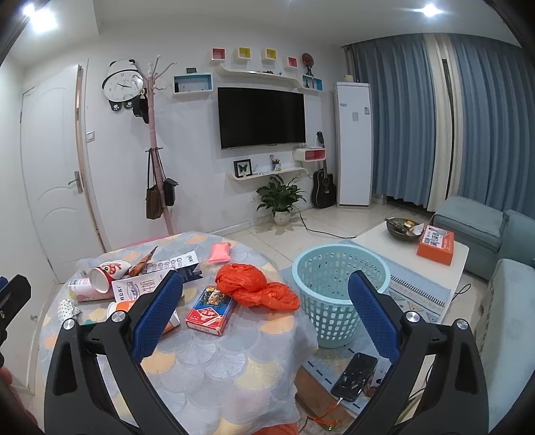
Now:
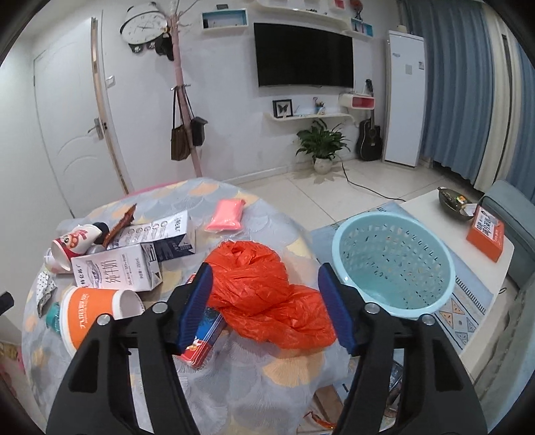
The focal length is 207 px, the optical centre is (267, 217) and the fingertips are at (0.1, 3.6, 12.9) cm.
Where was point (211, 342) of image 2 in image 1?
[227, 317]
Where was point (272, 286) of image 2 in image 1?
[258, 277]
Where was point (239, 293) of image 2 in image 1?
[243, 280]
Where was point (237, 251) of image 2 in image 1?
[235, 267]
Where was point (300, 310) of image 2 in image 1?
[276, 290]
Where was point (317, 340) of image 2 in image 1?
[288, 306]
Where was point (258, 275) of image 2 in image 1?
[250, 273]
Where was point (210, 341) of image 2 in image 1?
[227, 316]
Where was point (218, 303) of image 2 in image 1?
[232, 288]
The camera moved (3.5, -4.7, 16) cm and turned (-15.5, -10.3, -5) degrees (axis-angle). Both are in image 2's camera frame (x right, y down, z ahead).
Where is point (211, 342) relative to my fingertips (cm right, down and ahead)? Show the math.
In image 1: (227, 317)
Lens distortion: too large to triangulate
Estimated depth: about 15.7 cm
Right of the camera: about -5.1 cm
Down from the camera: about 11.3 cm
Offset = (right, down, depth) - fingertips = (-5.1, 11.3, 15.7) - (0.1, 3.6, 12.9) = (-5.2, 7.7, 2.8) cm
Would the fingertips close on that exact spot? no
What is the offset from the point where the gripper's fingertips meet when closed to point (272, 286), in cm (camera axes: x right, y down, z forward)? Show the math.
In image 1: (258, 277)
Lens distortion: small
With the camera's turn undone = (258, 277) rotated by (15.5, 10.3, 5) degrees = (293, 220)
Parallax in y = 220 - 286 = -66 px
Pixels from centre = 220 - 217 = 3 px
Depth = (focal length * move down - pixels from centre * move ahead) / parallax = (207 * (-4.7) - 3 * 16) / (-66) = (-972.9 - 48) / (-66) = -1020.9 / (-66) = 15.5 cm
Right of the camera: about 0.4 cm
Down from the camera: about 5.4 cm
Offset = (right, down, depth) - fingertips = (0.4, 5.4, 15.5) - (0.1, 3.6, 12.9) = (0.3, 1.8, 2.6) cm
Would the fingertips close on that exact spot? no
